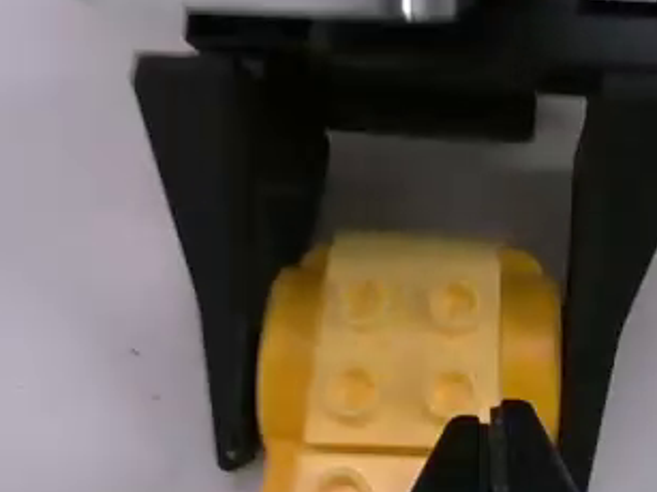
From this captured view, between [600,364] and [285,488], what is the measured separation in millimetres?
58

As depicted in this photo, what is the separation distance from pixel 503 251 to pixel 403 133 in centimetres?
4.1

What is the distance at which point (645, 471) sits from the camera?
6.64 inches

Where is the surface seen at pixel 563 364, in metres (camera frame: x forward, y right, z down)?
(0.151, 0.043, 0.022)

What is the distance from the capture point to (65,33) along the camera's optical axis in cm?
25.3

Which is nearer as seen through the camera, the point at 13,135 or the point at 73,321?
the point at 73,321

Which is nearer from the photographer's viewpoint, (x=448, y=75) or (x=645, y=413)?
(x=448, y=75)

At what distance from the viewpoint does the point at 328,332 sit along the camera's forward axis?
151mm

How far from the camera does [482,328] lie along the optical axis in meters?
0.147

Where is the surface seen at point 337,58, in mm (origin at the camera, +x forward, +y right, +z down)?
(143, 2, -32)

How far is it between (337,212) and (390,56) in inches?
2.97

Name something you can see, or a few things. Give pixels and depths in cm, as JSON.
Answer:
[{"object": "yellow car", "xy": [407, 347], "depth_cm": 14.7}]

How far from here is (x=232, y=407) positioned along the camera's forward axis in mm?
168

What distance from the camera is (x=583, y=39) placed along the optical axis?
0.130 m

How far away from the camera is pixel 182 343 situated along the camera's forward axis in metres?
0.198

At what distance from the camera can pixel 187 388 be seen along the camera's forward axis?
7.57 inches

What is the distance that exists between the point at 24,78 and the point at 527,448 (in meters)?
0.205

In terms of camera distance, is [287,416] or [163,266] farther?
[163,266]
